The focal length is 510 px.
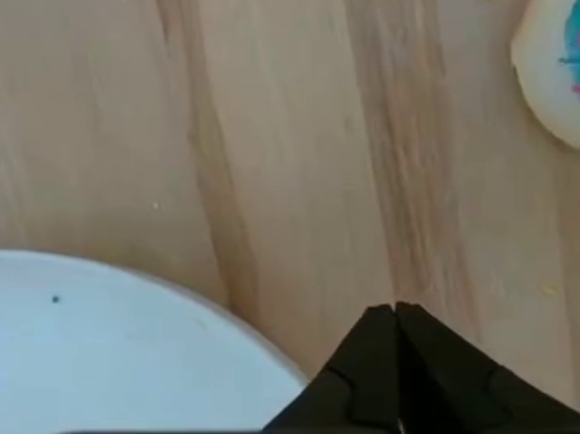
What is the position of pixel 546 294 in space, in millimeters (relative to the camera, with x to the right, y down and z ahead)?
(71, 21, 134)

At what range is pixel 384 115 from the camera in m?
0.132

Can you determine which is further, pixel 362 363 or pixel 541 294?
pixel 541 294

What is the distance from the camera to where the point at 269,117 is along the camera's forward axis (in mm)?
137

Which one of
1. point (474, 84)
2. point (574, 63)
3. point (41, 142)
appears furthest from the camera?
point (41, 142)

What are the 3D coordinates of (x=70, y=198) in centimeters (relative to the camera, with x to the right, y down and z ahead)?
(-6.1, -0.5, 14.9)

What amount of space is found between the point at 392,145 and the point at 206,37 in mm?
56

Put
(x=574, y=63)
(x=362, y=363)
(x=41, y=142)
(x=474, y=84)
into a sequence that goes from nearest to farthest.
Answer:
(x=362, y=363) < (x=574, y=63) < (x=474, y=84) < (x=41, y=142)

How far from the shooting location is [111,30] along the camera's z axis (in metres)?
0.138

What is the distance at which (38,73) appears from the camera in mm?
144

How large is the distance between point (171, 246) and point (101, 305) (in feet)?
0.082

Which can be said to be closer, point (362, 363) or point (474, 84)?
point (362, 363)

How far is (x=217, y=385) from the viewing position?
14.8 centimetres

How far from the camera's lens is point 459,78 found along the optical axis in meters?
0.127

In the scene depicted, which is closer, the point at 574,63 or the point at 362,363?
the point at 362,363

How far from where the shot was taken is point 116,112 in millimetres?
143

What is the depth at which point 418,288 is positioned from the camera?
13.9 centimetres

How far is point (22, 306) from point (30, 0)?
0.083m

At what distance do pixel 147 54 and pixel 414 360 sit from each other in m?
0.105

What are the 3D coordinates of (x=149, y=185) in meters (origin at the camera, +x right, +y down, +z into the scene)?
(-0.038, -0.009, 0.145)

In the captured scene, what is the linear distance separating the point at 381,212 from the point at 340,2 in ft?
0.179

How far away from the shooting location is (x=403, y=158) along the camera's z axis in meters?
0.133

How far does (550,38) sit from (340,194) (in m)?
0.062
